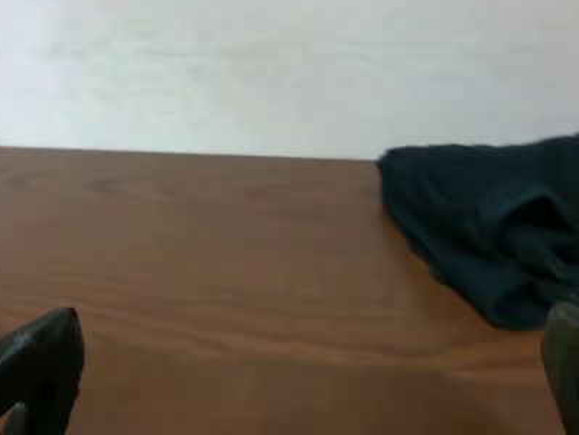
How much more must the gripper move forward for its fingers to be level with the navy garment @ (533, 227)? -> 10.0 in.
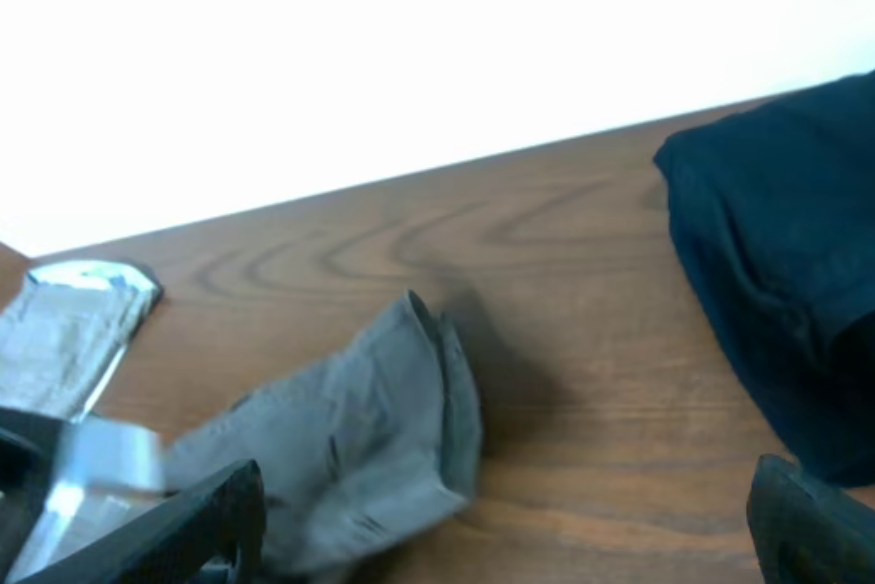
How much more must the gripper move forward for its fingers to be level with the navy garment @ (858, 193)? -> 8.3 in.
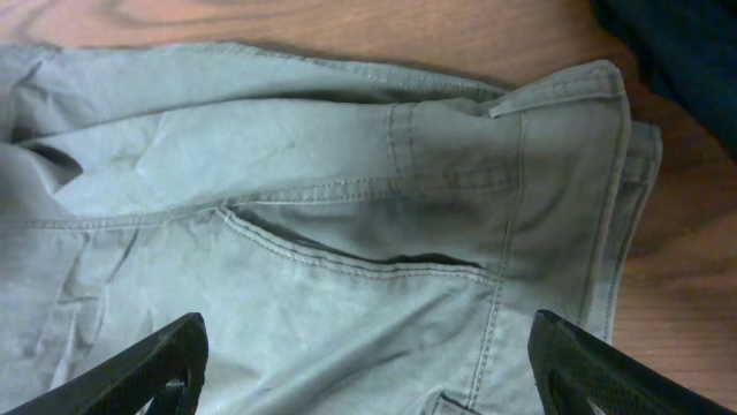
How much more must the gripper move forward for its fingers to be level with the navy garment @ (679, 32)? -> 4.3 in.
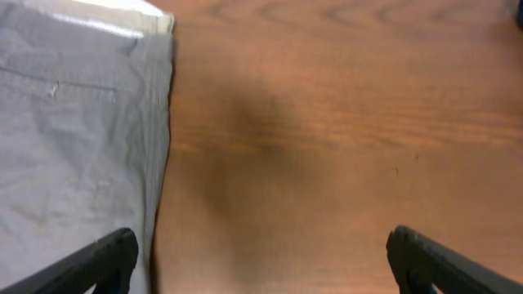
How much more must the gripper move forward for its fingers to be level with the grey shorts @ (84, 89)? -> 9.7 in.
